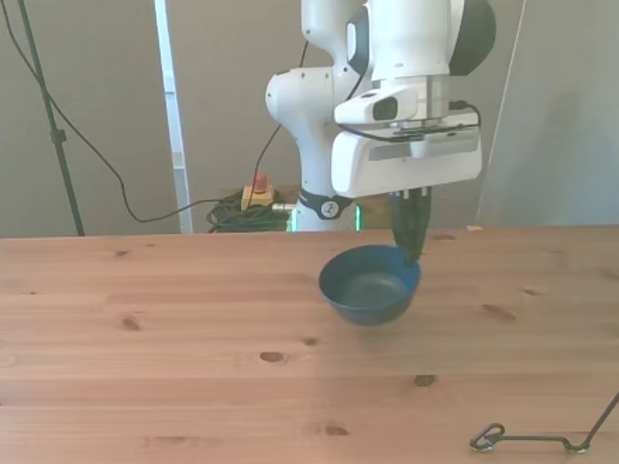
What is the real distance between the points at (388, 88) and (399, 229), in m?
0.169
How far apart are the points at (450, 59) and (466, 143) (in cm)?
10.6
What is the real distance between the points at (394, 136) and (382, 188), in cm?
6.0
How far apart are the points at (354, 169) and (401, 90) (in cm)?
9.9
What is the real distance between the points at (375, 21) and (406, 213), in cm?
22.0
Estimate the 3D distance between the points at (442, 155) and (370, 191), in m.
0.107
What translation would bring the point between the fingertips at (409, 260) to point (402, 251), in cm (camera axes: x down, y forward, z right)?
-1.0, -0.7, -1.1
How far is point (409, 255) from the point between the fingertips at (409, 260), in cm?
1.7
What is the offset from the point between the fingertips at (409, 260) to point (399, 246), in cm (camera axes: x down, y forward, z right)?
-1.8, -0.5, -1.4
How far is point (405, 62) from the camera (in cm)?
60.5
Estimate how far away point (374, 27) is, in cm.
61.9
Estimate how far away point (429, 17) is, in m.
0.587
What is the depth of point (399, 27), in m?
0.594
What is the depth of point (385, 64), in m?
0.619
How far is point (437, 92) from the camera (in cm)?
61.1
